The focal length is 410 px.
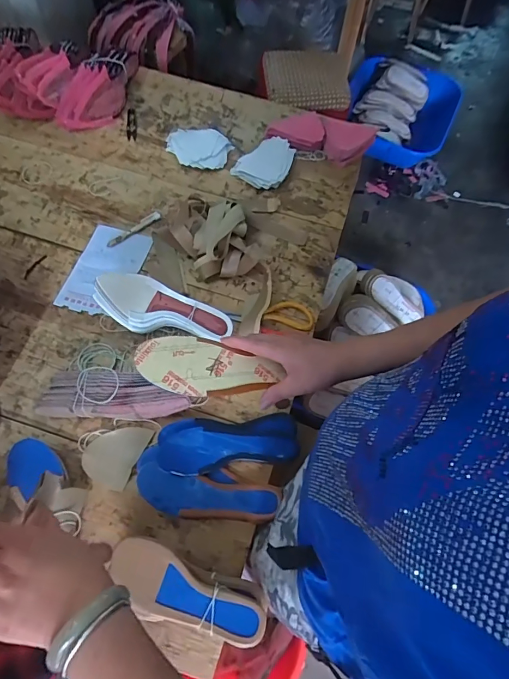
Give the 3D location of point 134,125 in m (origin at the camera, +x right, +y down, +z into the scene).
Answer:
(-0.302, -0.538, 1.036)

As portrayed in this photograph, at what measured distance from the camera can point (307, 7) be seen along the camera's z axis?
1744 mm

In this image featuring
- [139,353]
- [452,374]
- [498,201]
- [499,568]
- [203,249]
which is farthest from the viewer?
[498,201]

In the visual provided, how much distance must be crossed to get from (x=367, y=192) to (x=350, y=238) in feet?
1.10

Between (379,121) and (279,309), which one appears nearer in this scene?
(279,309)

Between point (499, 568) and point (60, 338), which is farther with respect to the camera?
point (60, 338)

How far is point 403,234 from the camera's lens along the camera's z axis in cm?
188.6

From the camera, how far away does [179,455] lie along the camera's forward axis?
0.69m

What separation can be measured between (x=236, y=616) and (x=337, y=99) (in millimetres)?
1570

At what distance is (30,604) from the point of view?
1.056ft

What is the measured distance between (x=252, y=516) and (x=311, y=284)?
18.31 inches

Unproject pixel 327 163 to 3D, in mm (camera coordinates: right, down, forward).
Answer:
(181, -436, 1019)

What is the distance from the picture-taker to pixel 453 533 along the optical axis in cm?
19.3

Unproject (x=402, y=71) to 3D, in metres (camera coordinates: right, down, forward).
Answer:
(0.725, -1.314, 2.018)

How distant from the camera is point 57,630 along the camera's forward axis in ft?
1.03

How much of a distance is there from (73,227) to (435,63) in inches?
95.30

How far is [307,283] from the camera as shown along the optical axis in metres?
0.87

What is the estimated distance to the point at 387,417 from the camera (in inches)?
12.74

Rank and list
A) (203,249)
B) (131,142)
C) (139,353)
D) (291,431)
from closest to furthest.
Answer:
(139,353), (291,431), (203,249), (131,142)

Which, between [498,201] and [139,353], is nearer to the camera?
[139,353]

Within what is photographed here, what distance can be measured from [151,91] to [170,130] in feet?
0.49

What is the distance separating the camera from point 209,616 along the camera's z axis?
0.53 meters

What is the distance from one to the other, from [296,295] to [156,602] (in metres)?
0.58
